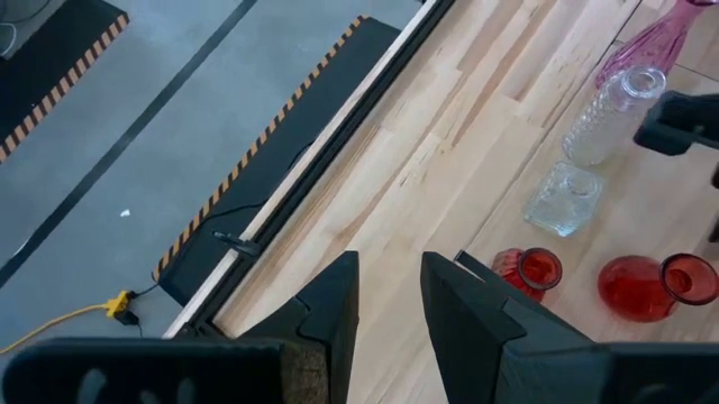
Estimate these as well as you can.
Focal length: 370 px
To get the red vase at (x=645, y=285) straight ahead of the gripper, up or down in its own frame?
Shift down.
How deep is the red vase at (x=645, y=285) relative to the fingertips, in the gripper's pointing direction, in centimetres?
Approximately 19.2 centimetres.
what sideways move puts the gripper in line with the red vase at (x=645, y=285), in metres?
Close to 0.252 metres right.
